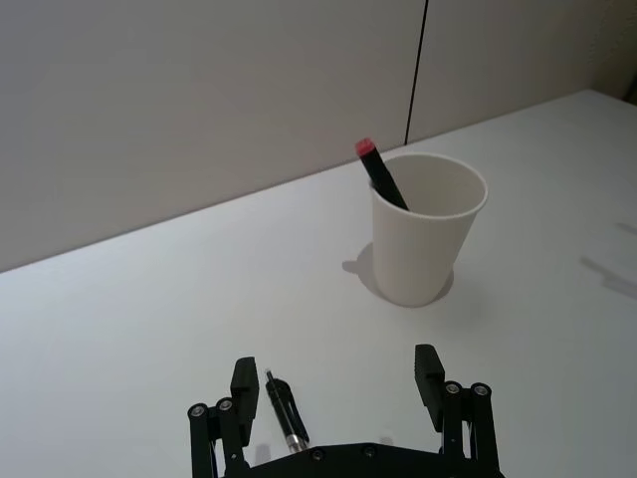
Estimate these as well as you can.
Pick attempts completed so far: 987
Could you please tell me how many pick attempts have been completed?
987 pick attempts.

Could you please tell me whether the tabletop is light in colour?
Yes, it is.

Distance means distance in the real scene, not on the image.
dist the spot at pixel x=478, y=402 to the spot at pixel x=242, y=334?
Roughly 207mm.

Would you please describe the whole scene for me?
A white cup stands on a pale tabletop near a plain wall, with a dark, red-ended pen or marker leaning inside it. A black pen lies on the table in front of the cup, between the black fingers of a gripper.

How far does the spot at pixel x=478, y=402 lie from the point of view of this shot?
Roughly 150mm.

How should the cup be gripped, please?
Gently by its sides, keeping it upright.

